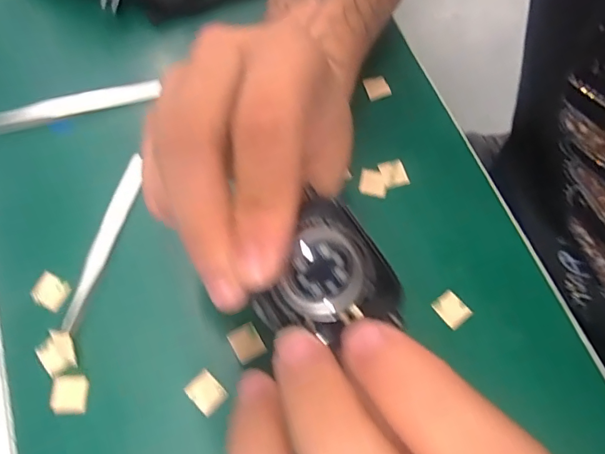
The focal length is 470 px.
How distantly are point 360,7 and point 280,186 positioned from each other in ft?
0.594

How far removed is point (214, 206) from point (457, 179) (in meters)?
0.210

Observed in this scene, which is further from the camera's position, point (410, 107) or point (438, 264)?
point (410, 107)

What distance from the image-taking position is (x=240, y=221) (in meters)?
0.125

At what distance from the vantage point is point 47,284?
258 millimetres

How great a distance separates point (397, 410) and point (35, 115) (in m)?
0.295

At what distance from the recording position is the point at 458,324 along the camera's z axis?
0.853ft

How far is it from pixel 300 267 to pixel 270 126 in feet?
0.128

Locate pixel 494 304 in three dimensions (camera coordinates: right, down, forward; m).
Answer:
(0.108, 0.044, 0.265)

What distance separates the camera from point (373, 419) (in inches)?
3.77

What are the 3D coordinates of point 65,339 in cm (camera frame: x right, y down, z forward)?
(-12.0, 5.7, 23.6)

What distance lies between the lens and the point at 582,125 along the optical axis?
0.244 m

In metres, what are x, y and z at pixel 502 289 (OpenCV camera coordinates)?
(0.114, 0.036, 0.268)

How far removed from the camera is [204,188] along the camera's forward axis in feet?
0.419

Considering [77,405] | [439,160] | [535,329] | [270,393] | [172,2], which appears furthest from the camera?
[172,2]

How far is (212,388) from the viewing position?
0.240 meters

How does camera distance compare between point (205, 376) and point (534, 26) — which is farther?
point (534, 26)

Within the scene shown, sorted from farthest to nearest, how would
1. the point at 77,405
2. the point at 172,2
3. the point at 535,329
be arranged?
the point at 172,2 > the point at 535,329 > the point at 77,405

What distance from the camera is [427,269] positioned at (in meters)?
0.272

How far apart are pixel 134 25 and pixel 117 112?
7.4 centimetres

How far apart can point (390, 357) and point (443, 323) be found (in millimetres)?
174

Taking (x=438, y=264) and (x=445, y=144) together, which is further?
(x=445, y=144)

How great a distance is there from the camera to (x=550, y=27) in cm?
25.7
